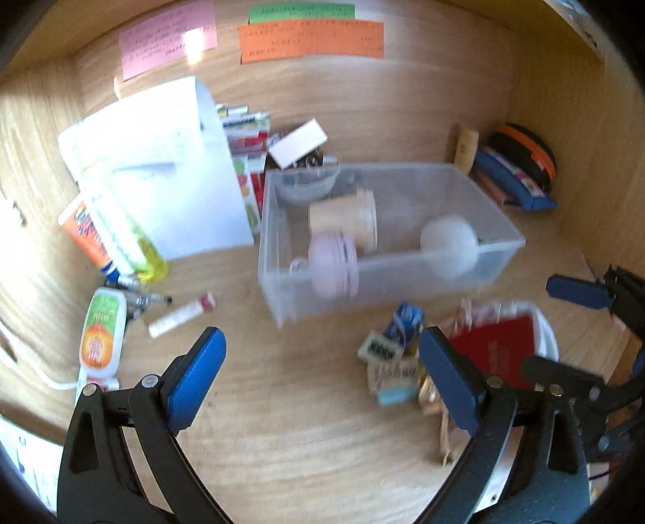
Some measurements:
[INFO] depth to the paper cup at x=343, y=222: 9 inches
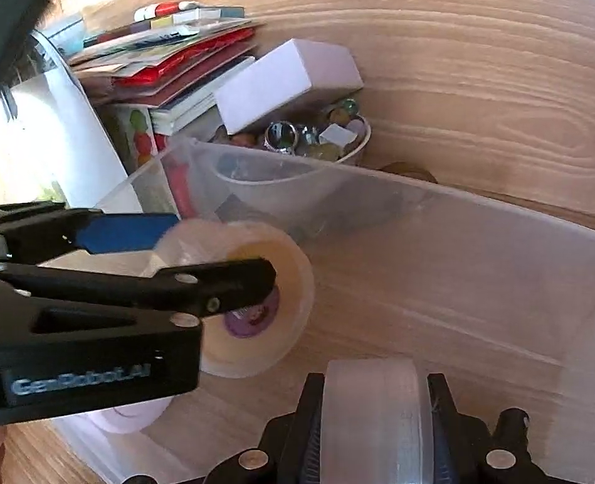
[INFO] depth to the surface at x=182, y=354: 3 inches
